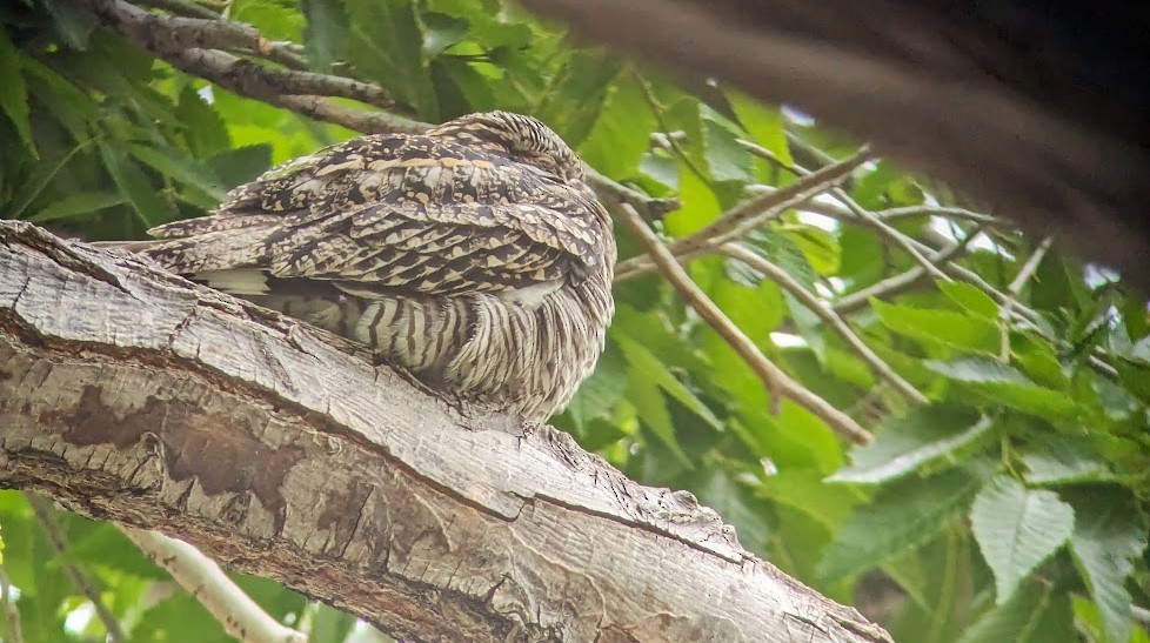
<question>Depth estimate for the green leaf near (898,520), please. [inches] Number only.</question>
<answer>25.4</answer>
<question>If I'm looking through this camera, how far away is point (1089,544) in inches? Number only.</question>
<answer>24.0</answer>
<question>how far is it the thin branch near (740,337) to the serrated leaf near (914,443)
[inches] Number only.</question>
<answer>5.5</answer>
<question>Which of the two, the serrated leaf near (914,443) or the thin branch near (740,337), is further from the camera?</question>
<answer>thin branch</answer>
<question>how far away is point (771,450) from the camera in this shot
[inches] Number only.</question>
<answer>30.6</answer>
